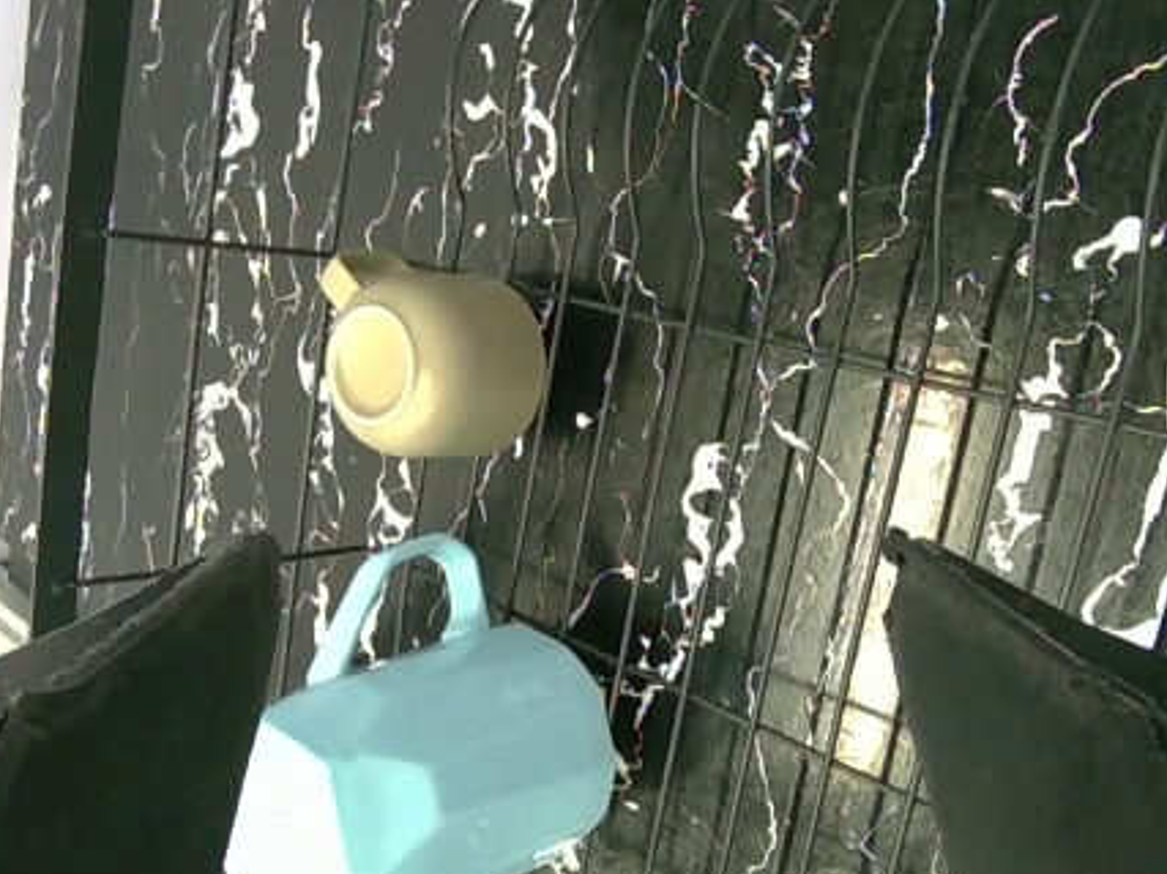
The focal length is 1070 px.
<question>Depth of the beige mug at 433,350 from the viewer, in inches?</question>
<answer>Around 13.4 inches.</answer>
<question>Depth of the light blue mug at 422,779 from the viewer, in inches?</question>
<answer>Around 11.9 inches.</answer>
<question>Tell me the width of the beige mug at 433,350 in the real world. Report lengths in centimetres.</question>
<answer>That'd be about 7.3 centimetres.</answer>
